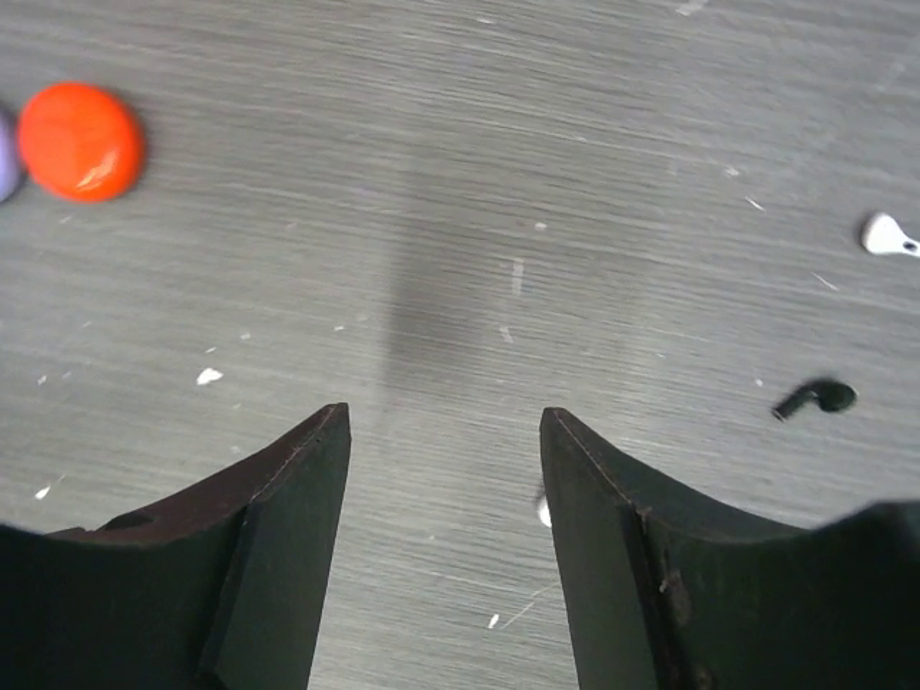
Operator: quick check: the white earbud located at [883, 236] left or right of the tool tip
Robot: right
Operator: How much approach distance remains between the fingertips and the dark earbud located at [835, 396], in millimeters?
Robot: 65
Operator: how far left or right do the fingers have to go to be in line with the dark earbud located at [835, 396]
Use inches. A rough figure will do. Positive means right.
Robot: 7
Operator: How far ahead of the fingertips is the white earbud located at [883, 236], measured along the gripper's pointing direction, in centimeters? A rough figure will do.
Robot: 11
